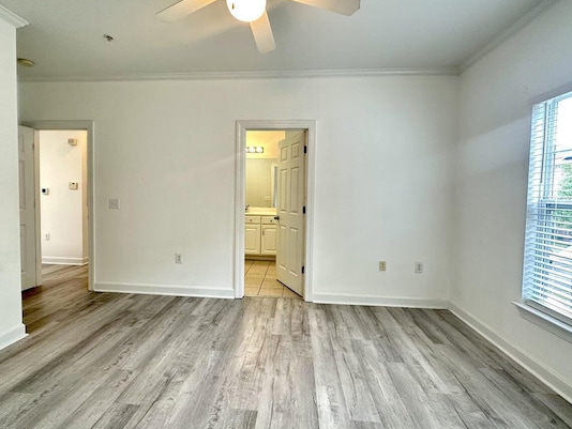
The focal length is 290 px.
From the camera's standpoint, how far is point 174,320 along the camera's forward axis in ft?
9.07

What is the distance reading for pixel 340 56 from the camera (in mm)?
2781

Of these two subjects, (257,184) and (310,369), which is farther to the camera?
(257,184)

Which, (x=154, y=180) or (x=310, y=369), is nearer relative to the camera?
(x=310, y=369)

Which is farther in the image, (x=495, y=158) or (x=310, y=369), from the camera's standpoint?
(x=495, y=158)

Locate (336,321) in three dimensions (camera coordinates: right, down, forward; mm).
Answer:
(488, 1040, 2881)

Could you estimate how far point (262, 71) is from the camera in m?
3.14

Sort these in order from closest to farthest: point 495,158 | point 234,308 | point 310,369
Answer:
point 310,369, point 495,158, point 234,308

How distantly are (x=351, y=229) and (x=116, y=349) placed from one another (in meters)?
2.49

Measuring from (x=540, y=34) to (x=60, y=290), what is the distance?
5289 mm

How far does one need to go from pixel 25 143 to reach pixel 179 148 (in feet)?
6.27

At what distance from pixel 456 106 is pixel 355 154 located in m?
1.19

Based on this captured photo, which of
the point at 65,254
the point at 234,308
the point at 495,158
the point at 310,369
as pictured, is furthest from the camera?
the point at 65,254

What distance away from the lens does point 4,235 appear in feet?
7.18

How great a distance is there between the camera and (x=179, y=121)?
3.29 metres

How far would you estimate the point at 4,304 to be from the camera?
7.28 ft

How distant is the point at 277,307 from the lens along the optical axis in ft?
10.4

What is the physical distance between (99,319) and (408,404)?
8.85ft

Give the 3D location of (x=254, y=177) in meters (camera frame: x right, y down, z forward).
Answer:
(-0.66, -0.78, 5.80)

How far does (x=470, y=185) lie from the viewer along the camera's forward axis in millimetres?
2917

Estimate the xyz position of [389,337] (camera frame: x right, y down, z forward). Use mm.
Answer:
(890, 1064, 2588)

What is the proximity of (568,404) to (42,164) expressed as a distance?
664 centimetres

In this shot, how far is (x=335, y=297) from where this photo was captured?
3.34 metres
